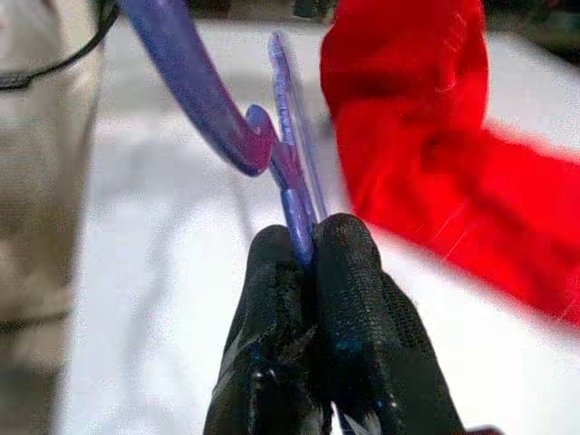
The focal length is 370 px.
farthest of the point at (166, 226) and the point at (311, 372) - the point at (166, 226)
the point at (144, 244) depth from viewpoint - 19.9 centimetres
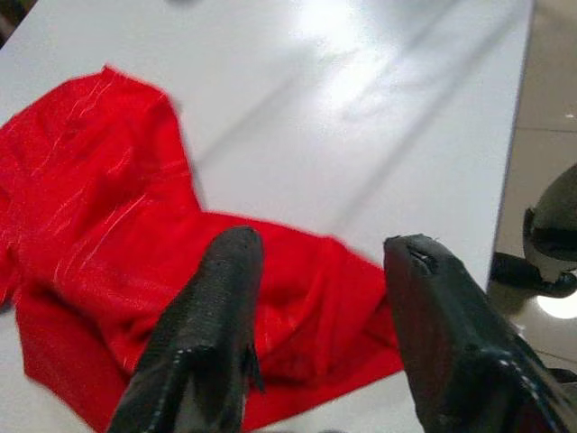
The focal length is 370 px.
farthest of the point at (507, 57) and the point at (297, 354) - the point at (507, 57)
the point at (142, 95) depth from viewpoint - 33.5 centimetres
